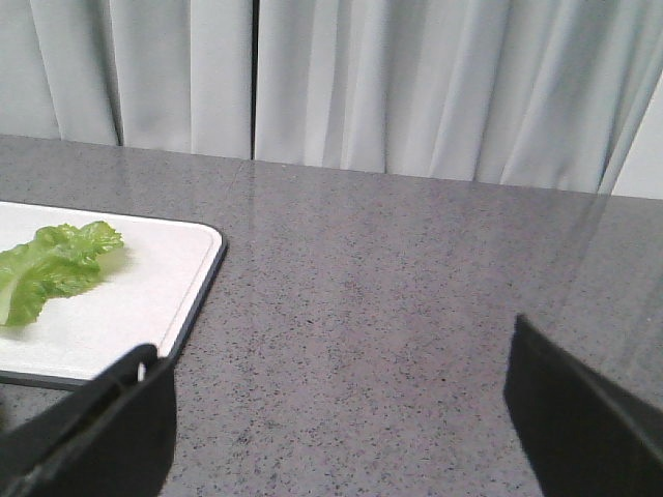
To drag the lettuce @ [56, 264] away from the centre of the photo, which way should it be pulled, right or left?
left
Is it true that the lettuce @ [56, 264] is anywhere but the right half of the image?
yes
